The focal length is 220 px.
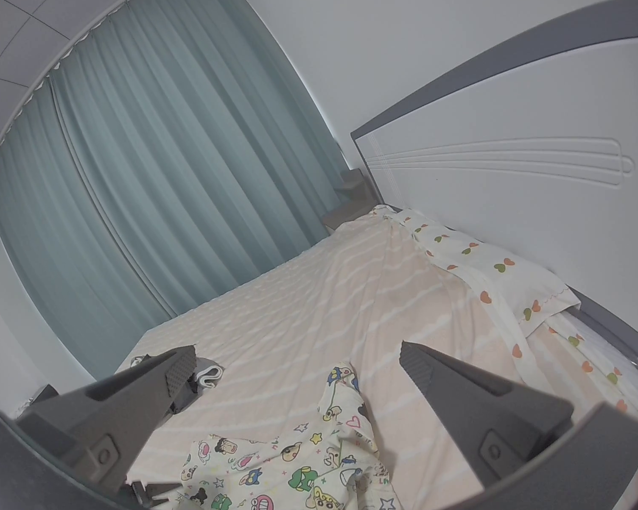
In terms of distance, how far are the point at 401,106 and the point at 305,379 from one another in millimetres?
761

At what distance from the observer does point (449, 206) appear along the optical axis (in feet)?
1.993

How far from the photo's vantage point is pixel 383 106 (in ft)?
2.090

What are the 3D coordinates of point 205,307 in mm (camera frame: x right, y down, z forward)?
(-702, 342, 1251)

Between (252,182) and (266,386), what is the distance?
4.004ft

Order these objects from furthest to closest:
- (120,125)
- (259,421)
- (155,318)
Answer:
(155,318)
(120,125)
(259,421)

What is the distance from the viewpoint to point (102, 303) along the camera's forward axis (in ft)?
4.434

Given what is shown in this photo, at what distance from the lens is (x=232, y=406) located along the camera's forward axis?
499 millimetres

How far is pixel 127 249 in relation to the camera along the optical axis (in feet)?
4.153

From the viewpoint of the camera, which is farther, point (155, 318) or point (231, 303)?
point (155, 318)

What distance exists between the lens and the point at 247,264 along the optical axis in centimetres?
152.7

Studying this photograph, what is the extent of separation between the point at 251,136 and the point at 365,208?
87.9 centimetres

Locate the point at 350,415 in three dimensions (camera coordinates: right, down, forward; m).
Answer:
(0.056, 0.256, 0.309)

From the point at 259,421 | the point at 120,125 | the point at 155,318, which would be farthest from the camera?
the point at 155,318

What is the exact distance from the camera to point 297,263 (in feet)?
3.815

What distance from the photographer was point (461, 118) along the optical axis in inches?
14.45

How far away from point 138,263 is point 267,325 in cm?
127.2

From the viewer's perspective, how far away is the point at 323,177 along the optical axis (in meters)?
1.513

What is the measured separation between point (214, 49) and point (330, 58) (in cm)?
97.0

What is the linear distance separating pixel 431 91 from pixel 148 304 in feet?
6.829

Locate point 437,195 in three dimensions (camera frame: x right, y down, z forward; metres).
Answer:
(0.377, -0.182, 0.639)

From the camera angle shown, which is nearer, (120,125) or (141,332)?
(120,125)

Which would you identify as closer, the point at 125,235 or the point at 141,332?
the point at 125,235
